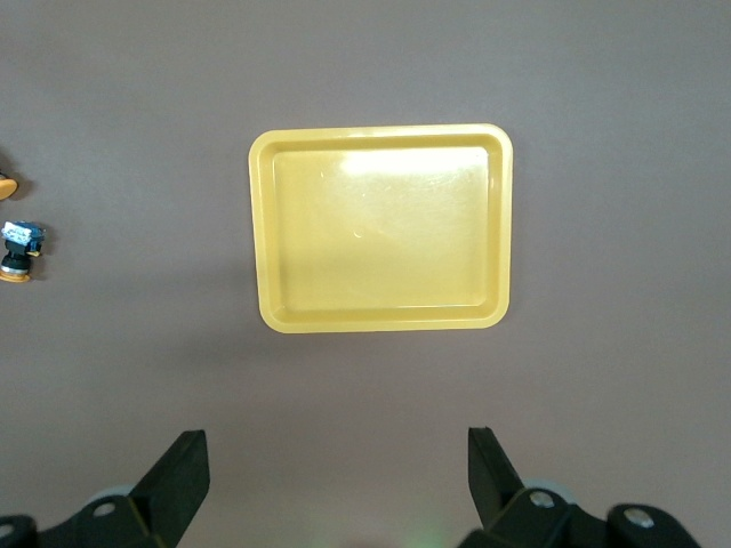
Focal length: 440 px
viewer distance to the surface at (274, 461) ... 658 mm
estimated depth of the yellow tray located at (384, 228) ... 595 mm
camera-to-surface at (507, 530) distance ... 93 mm
Distance (the surface at (315, 372), the surface at (503, 167)) ... 377 mm
the surface at (274, 461) distance from the yellow tray located at (384, 228) ... 383 mm
the surface at (315, 372) camera range ... 632 mm
depth of the surface at (216, 327) ... 623 mm
